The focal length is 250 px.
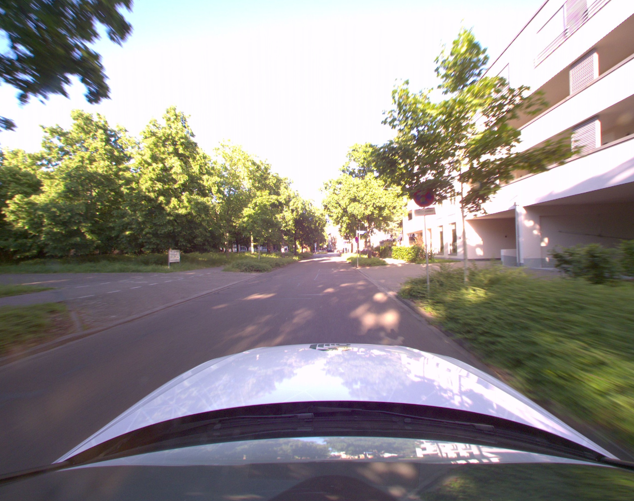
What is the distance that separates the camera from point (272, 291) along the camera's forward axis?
9.82 m

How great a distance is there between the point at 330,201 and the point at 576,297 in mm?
18431

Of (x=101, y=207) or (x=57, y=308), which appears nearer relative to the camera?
(x=57, y=308)

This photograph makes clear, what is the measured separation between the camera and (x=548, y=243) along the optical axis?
14.4 meters

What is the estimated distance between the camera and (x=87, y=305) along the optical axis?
23.9 feet

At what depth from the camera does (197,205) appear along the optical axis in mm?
19370

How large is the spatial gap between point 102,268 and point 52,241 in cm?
445

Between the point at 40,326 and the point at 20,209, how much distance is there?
23.7 meters

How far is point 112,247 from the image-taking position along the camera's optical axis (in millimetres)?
21972

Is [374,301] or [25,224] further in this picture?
[25,224]

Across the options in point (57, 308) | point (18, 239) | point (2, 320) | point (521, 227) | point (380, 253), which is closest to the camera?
point (2, 320)

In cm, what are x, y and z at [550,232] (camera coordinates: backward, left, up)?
(-1441, -1399, 103)

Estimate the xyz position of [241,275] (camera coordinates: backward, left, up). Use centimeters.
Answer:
(-1662, 490, -159)

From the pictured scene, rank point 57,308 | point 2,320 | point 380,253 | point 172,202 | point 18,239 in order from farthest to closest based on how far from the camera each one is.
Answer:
point 380,253 > point 18,239 > point 172,202 > point 57,308 > point 2,320

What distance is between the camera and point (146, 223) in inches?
706

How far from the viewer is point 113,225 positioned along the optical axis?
72.4 feet

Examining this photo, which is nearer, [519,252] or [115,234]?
[519,252]

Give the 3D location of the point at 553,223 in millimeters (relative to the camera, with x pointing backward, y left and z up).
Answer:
(-14418, -14154, 1612)

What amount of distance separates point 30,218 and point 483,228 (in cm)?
3553

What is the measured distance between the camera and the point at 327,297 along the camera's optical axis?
8.14 meters

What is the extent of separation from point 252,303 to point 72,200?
23.5m

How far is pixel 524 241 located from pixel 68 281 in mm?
24213

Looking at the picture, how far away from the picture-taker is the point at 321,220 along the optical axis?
49.3 meters
